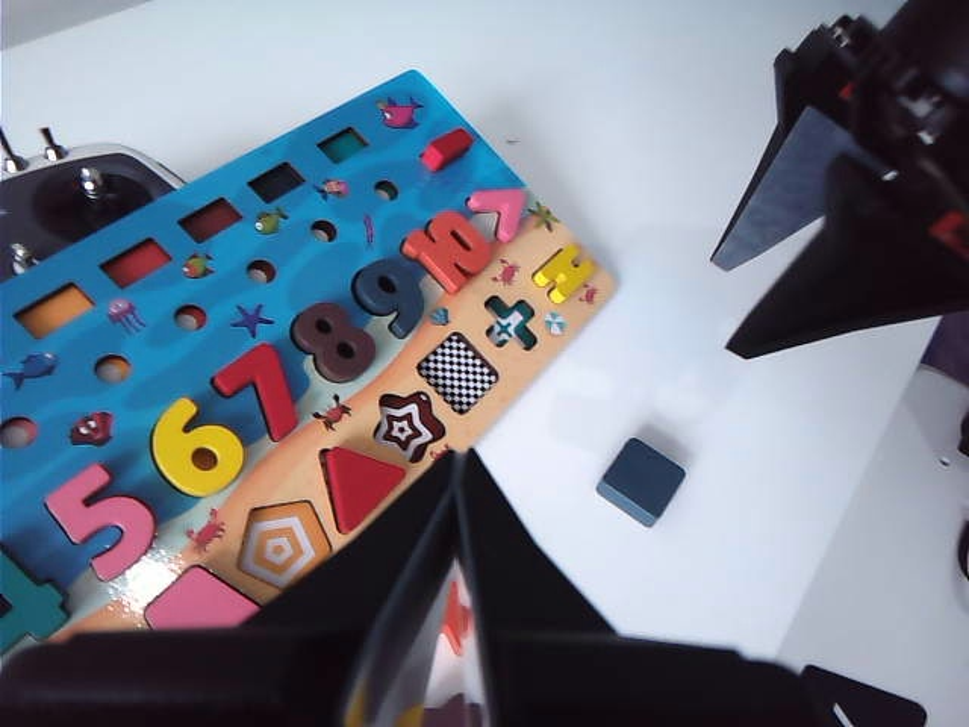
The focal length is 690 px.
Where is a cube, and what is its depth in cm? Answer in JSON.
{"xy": [639, 479], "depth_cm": 33.9}
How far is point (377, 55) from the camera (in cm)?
53.8
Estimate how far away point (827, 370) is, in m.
0.422
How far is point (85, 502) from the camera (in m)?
0.269
